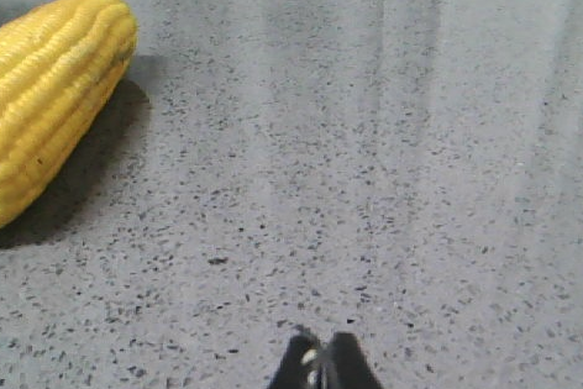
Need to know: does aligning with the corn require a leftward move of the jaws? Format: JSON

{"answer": true}

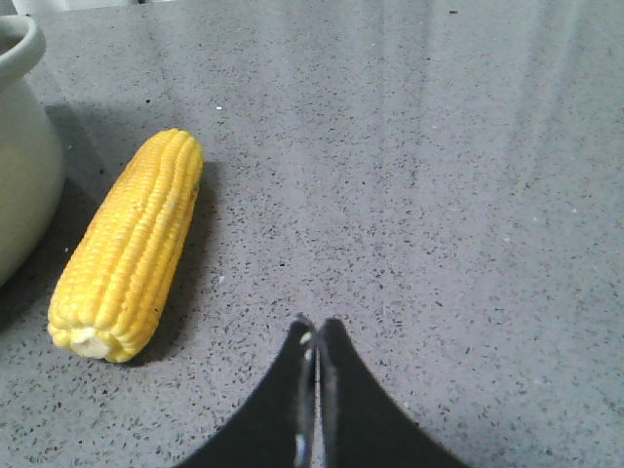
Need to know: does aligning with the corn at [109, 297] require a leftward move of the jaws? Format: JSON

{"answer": true}

